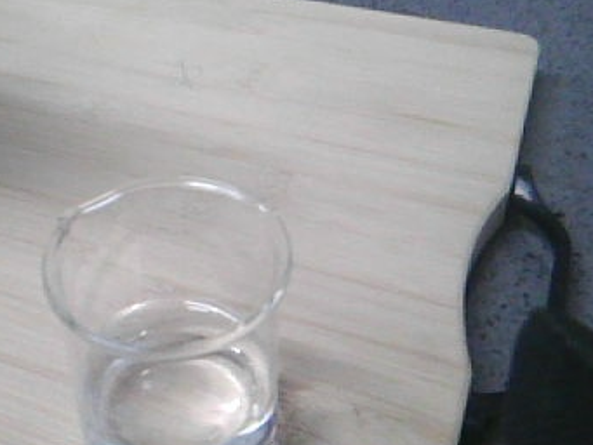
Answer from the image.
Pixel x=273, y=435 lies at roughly 200 mm from the camera.
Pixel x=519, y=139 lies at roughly 307 mm from the camera.
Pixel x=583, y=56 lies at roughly 385 mm from the camera.
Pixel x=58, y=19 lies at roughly 363 mm from the camera.
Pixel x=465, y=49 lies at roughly 351 mm from the camera.
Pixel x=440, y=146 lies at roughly 302 mm from the camera.
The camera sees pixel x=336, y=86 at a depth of 328 mm.
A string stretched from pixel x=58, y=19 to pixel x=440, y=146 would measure 178 mm.
